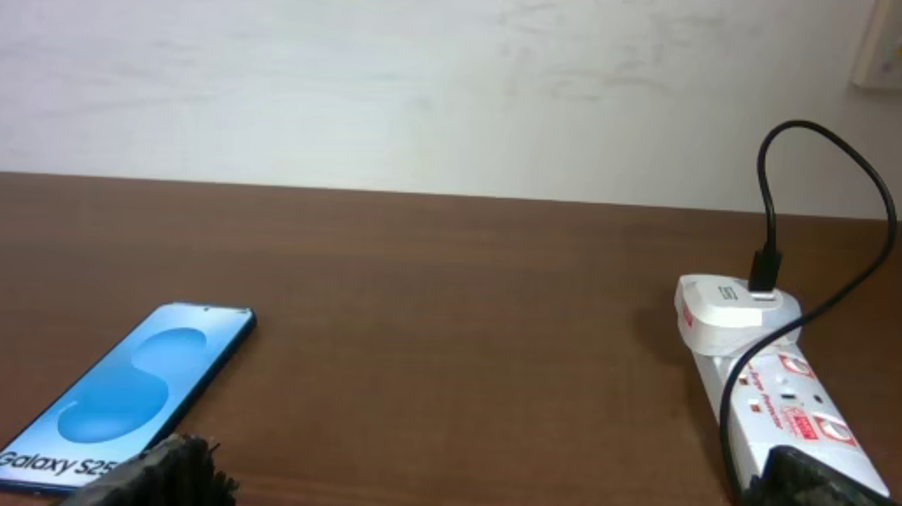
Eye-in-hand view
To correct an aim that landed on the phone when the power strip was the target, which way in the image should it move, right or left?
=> right
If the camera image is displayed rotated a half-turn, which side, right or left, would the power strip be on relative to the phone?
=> left
